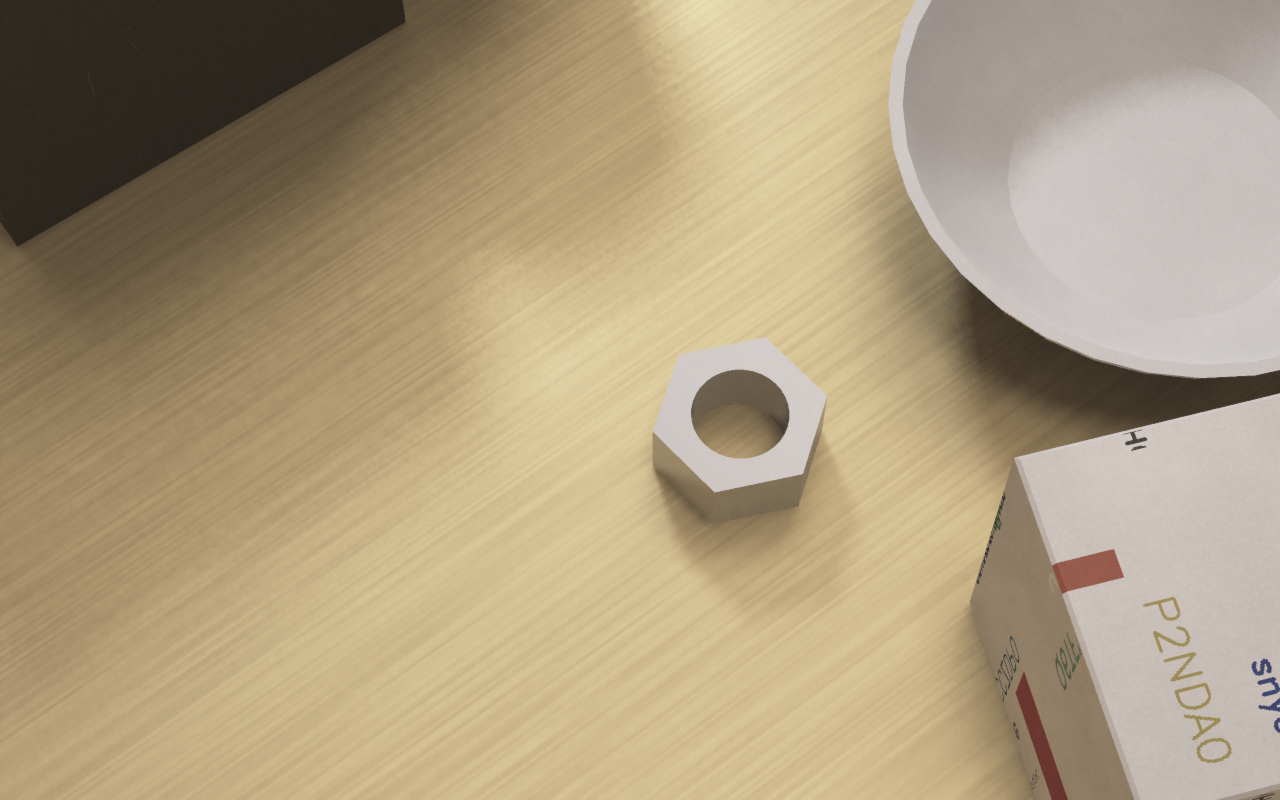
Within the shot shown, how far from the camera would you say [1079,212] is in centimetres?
58.1

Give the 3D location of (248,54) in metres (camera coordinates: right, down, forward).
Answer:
(-0.085, -0.075, 0.578)

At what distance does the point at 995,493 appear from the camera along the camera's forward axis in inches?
21.91

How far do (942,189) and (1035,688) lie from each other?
0.117 metres

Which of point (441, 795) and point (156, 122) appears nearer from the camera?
point (441, 795)

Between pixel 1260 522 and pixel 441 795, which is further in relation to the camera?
pixel 441 795

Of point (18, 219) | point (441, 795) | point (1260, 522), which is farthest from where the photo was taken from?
point (18, 219)

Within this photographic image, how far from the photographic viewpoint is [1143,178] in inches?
23.02

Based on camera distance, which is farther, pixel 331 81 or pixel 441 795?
pixel 331 81

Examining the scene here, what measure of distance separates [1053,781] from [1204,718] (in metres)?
0.057

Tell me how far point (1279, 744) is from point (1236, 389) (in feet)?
0.421

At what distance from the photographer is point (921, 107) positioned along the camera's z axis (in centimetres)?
56.7

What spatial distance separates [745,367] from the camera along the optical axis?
0.550 metres

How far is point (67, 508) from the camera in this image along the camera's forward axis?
555mm

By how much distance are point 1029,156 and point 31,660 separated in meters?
0.241

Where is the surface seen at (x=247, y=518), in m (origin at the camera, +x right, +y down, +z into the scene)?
(-0.082, 0.025, 0.554)

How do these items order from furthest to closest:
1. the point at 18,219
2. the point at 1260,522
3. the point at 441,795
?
1. the point at 18,219
2. the point at 441,795
3. the point at 1260,522

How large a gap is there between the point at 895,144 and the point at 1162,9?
0.277ft

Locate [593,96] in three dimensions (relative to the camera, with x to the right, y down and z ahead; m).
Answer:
(-0.011, -0.069, 0.599)

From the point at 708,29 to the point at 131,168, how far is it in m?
0.134

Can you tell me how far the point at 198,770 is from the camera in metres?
0.531

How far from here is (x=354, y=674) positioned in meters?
0.540

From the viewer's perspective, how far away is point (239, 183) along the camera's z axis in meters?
0.589
